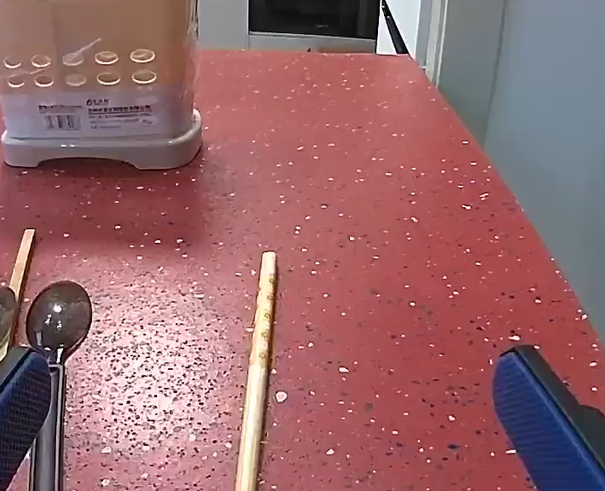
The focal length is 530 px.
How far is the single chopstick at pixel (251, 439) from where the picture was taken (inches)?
about 7.0 inches

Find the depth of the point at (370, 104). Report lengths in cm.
about 49.0 centimetres

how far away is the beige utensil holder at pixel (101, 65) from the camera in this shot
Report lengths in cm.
about 31.3 centimetres

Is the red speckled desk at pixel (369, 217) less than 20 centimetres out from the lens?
no

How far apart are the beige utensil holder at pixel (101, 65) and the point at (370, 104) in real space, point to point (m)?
about 0.267 metres

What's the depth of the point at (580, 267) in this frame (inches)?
about 27.6 inches

